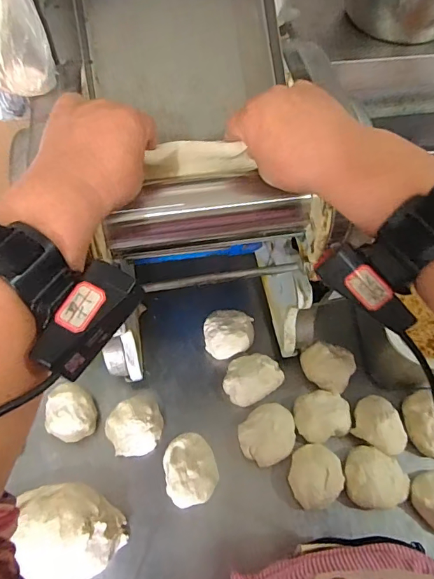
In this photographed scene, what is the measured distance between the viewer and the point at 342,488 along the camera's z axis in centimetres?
54.5

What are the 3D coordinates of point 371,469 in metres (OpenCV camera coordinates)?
(0.188, 0.219, 0.537)

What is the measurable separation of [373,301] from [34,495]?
1.507 ft

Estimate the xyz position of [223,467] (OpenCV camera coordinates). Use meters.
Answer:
(0.008, 0.233, 0.577)

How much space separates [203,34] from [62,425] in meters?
0.486

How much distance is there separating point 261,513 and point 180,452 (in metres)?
0.129

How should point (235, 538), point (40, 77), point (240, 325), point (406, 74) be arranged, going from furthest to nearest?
point (406, 74)
point (240, 325)
point (235, 538)
point (40, 77)

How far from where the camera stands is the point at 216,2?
1.442 ft

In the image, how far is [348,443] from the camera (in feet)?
1.921

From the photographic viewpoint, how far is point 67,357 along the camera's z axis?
0.248 metres

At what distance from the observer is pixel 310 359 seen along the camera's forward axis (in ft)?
2.046

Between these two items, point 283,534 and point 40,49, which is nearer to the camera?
point 40,49

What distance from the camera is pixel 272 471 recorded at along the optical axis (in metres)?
0.574

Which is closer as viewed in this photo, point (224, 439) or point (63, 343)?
point (63, 343)

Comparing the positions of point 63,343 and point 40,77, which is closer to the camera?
point 63,343

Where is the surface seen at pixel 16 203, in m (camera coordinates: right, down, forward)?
(-0.122, -0.052, 0.267)

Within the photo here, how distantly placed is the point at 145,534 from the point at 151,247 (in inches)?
14.08

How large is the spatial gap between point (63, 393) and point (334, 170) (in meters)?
0.476

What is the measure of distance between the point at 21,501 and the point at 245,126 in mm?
482

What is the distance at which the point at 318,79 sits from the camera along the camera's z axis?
0.407 m

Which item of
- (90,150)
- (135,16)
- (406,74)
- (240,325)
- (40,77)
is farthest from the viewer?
(406,74)

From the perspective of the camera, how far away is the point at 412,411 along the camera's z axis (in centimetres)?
58.4

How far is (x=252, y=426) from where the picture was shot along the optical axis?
57.1cm
